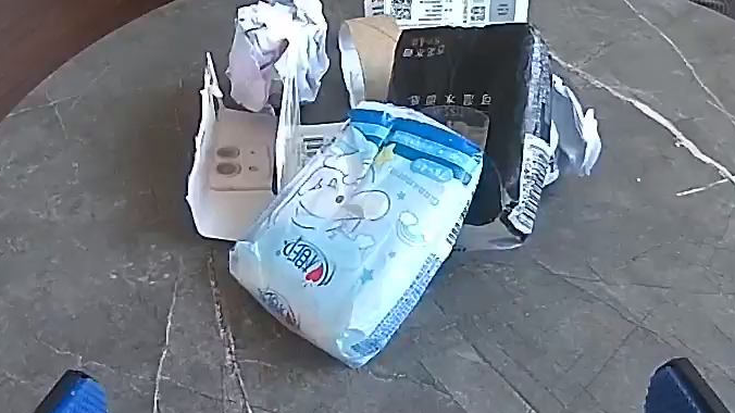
(1) Rotate this image 180 degrees: would the black packet seen at (481, 84) then appear higher than the blue-white wipes pack seen at (353, 240)?
Solution: no
(2) To place a cup beside the black packet seen at (481, 84) on the side away from the blue-white wipes pack seen at (353, 240), should it go right or left of the black packet seen at (481, 84) in the image?
Solution: right
(3) Is more or less of the black packet seen at (481, 84) found on the photo's left half than on its right half?
Solution: less
